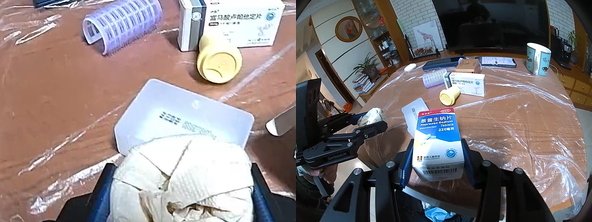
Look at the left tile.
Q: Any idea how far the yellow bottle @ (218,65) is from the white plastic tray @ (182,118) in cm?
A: 6.6
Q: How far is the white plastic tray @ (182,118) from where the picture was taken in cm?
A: 19.5
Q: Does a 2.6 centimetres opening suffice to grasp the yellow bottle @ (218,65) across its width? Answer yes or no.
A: no
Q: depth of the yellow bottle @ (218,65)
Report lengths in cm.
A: 23.9
